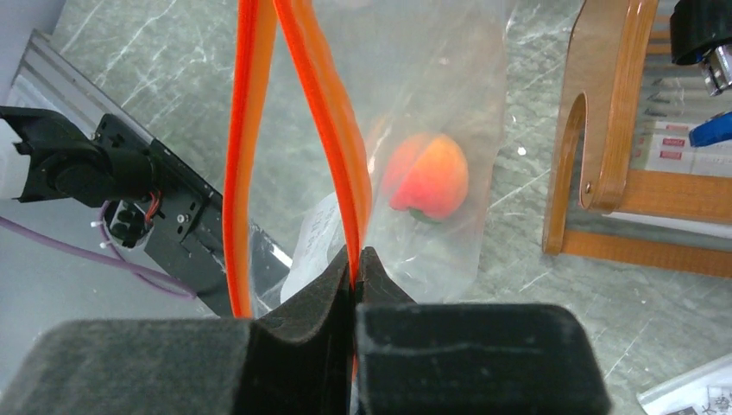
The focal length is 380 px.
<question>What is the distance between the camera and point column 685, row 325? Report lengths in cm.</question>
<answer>29.8 cm</answer>
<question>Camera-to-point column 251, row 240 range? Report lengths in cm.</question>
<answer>42.6 cm</answer>
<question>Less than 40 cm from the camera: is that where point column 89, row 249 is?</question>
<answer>nope</answer>
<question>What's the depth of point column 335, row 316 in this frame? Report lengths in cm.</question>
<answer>7.9 cm</answer>
